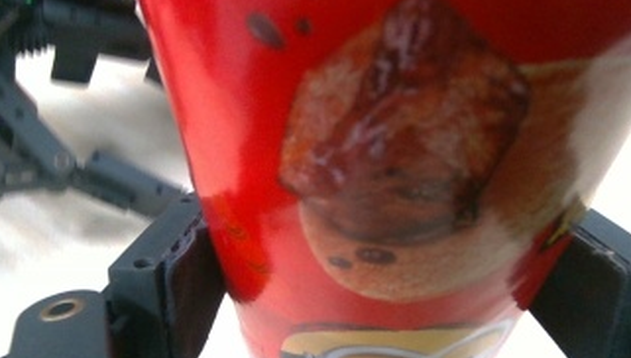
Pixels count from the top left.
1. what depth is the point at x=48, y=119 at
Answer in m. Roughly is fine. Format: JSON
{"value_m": 0.27}
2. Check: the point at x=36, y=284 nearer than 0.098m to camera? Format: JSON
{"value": false}
